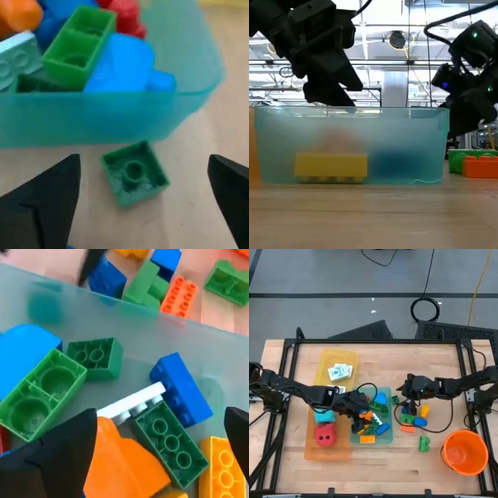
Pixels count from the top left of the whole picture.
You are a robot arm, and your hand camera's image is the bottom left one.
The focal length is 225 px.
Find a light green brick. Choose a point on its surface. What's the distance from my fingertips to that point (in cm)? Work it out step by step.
Where the fingertips would meet: pixel (159, 415), depth ≈ 11.0 cm
Light green brick: pixel (40, 393), depth ≈ 15.7 cm
Ahead = object depth − fingertip depth = 15.7 − 11.0 = 4.7 cm
Right of the fingertips ≈ -7.9 cm
Down from the fingertips ≈ -0.6 cm
Distance = √(ahead² + right² + down²) = √(4.7² + (-7.9)² + (-0.6)²) = 9.2 cm
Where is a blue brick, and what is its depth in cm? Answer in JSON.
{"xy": [182, 390], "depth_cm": 19.2}
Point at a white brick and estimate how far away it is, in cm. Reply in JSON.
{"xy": [131, 402], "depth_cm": 17.8}
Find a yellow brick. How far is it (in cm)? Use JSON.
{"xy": [224, 467], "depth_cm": 18.5}
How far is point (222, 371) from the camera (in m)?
0.235
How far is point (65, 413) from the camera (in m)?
0.192
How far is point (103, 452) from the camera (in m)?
0.150
